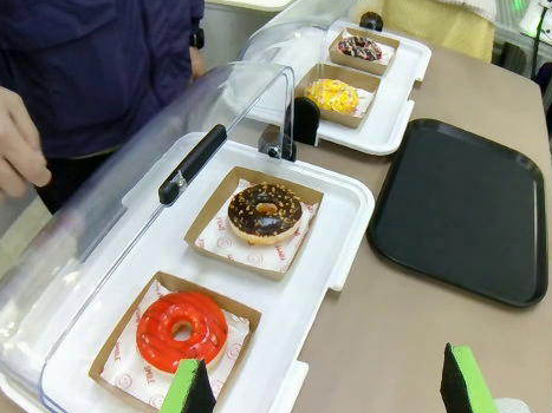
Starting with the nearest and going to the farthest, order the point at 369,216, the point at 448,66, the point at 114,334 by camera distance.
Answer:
the point at 114,334, the point at 369,216, the point at 448,66

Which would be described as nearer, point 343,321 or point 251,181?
point 343,321

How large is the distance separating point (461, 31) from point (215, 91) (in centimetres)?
108.9

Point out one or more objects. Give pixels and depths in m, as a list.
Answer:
- red-iced donut (183, 329): 0.436 m
- black tray (461, 208): 0.602 m

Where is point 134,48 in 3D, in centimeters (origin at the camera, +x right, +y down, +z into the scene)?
(-21.6, -24.2, 60.2)

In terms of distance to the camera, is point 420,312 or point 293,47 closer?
point 420,312

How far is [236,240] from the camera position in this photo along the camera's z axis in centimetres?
53.5

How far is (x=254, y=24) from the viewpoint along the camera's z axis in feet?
3.860

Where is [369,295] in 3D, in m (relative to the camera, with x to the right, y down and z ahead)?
(0.111, 0.106, 0.495)

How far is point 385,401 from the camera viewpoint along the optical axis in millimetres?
405

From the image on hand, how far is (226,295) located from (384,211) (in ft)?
0.873

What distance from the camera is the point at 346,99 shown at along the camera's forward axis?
71.9cm

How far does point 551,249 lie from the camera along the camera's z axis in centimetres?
55.4

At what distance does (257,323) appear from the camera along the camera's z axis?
43.6cm

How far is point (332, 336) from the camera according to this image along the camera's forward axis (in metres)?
0.457

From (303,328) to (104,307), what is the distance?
23.3cm

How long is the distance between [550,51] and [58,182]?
1574mm

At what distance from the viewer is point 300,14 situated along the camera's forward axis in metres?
0.684
